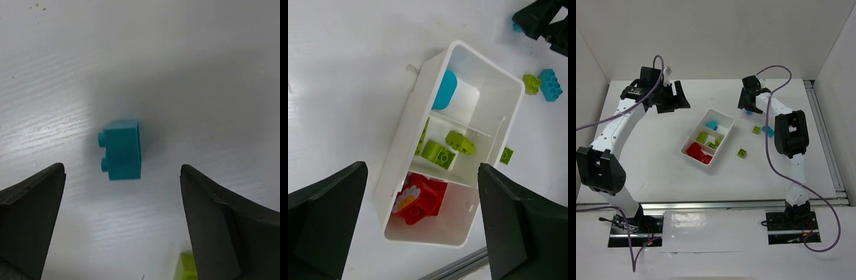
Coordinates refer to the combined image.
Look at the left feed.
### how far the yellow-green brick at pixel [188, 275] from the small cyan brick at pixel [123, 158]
10.2 centimetres

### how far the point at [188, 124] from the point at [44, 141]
10.1 centimetres

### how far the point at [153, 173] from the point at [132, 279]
9.2 centimetres

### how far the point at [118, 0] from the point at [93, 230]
16.1 centimetres

